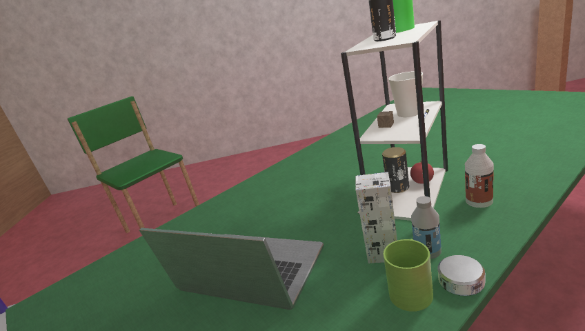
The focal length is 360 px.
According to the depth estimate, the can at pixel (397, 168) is 1016 millimeters from the camera.
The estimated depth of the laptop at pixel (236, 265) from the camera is 729 millimeters.
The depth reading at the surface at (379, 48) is 774 millimeters.
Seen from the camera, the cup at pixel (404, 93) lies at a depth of 941 millimeters.
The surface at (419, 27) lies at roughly 905 millimeters from the camera.
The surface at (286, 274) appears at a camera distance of 839 millimeters.
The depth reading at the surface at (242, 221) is 1120 millimeters.
